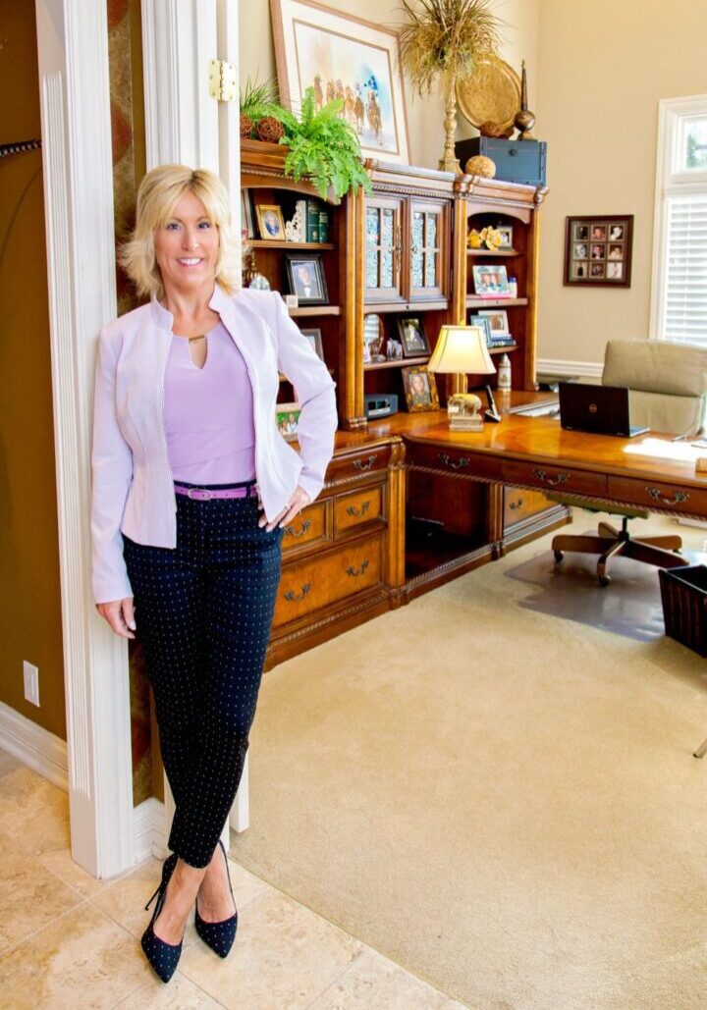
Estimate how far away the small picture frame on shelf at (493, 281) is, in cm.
535.9
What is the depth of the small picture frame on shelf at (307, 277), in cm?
410.9
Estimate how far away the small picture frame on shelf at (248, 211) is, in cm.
382.8
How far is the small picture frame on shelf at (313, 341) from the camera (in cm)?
421.5
